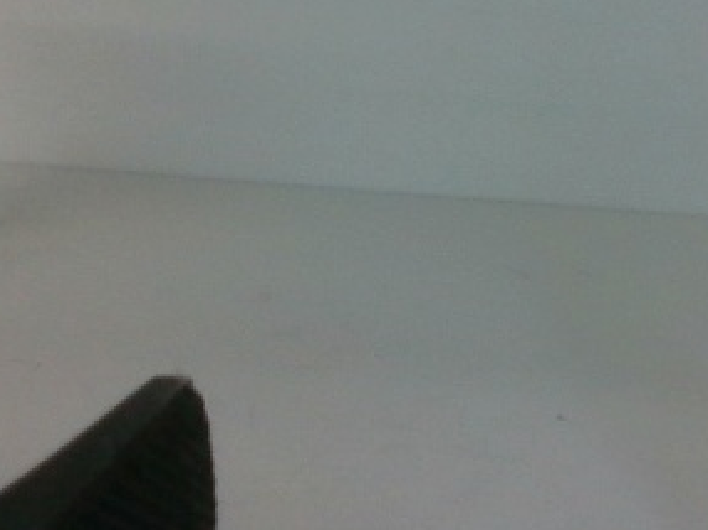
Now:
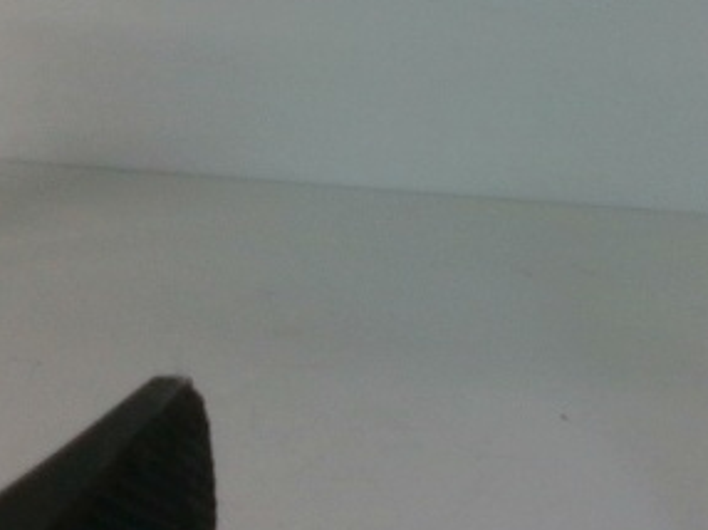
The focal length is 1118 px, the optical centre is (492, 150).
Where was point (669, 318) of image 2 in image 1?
[665, 318]
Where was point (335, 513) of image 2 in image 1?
[334, 512]
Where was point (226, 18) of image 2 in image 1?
[225, 21]
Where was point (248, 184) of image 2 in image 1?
[247, 186]
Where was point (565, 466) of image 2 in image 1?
[562, 465]
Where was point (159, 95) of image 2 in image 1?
[158, 97]
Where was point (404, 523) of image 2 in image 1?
[402, 522]
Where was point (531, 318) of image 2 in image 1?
[528, 318]
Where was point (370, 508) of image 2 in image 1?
[368, 507]
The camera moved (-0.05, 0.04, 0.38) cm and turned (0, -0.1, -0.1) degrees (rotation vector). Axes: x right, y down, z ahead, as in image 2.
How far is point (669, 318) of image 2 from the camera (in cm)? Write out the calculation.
Same point in image 1: (665, 318)
Lens distortion: small
Corrected for the turn = (665, 318) rotated by (0, 0.1, 0.1) degrees = (667, 318)
Parallax in x = 667 - 669 = -2 px, too small to triangulate
Depth by eye ≈ 54.1 cm
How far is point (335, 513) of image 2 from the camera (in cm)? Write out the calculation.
Same point in image 1: (334, 512)
Lens distortion: small
Corrected for the turn = (334, 512) rotated by (0, 0.1, 0.1) degrees = (335, 512)
Parallax in y = 512 - 513 = -1 px, too small to triangulate
Depth by eye ≈ 39.7 cm
